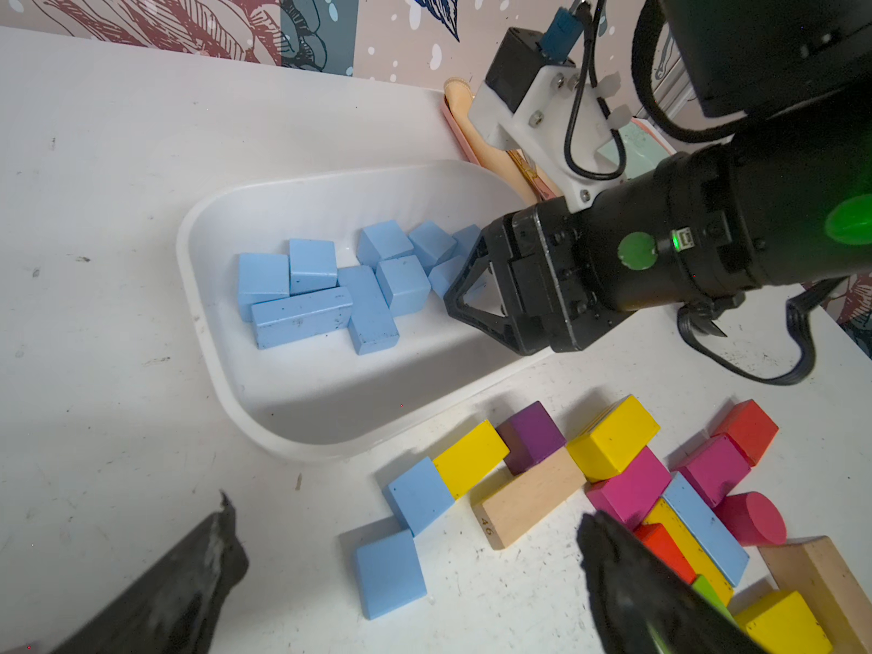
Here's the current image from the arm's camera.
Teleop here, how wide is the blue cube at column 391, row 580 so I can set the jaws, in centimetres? 3.1 cm wide.
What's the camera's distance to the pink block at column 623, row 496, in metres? The camera is 0.239 m from the pink block at column 623, row 496.
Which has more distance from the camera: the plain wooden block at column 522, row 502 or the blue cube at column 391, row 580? The farther one is the plain wooden block.
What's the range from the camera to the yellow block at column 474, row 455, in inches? 8.9 in.
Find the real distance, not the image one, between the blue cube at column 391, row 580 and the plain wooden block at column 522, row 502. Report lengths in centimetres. I'd say 8.7 cm.
